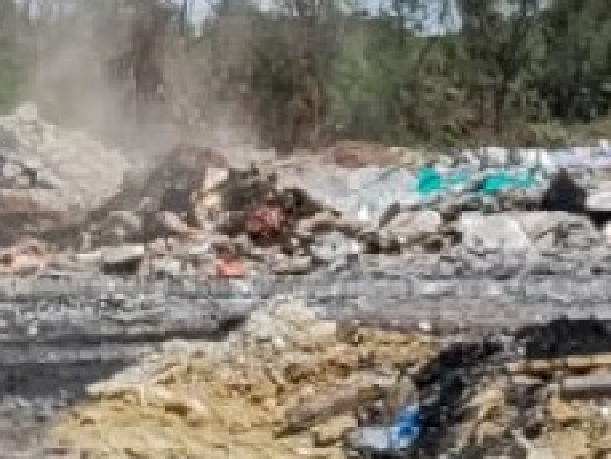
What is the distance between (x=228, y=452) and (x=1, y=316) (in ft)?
19.0

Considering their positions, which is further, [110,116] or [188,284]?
[110,116]

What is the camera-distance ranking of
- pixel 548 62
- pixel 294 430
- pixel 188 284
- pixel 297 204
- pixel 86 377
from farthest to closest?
pixel 548 62
pixel 297 204
pixel 188 284
pixel 86 377
pixel 294 430

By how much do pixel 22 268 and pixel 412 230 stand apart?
3.41 m

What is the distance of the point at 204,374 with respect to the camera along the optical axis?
33.8 ft

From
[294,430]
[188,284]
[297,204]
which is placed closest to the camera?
[294,430]

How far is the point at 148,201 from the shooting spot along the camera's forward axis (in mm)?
19636

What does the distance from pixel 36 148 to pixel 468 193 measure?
705cm

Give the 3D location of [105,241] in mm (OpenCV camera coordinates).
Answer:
(-1774, 106, 18808)

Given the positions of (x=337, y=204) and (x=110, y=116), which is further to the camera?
(x=110, y=116)

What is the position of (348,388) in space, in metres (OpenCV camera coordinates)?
(0.19, 0.72, 9.68)

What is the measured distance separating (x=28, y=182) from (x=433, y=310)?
402 inches

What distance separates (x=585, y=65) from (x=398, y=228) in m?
14.9

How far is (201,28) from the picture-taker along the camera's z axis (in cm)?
2899

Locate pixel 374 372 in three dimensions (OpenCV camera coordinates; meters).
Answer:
(0.33, 0.68, 10.13)

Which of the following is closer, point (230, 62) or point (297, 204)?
point (297, 204)

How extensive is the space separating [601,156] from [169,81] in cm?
654

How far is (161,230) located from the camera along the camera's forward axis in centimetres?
1877

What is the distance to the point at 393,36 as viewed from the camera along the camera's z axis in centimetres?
3172

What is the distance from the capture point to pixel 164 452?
883 cm

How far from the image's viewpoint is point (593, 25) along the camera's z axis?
32809 mm

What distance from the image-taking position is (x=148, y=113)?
88.8 ft

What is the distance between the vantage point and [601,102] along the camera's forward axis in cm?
3261
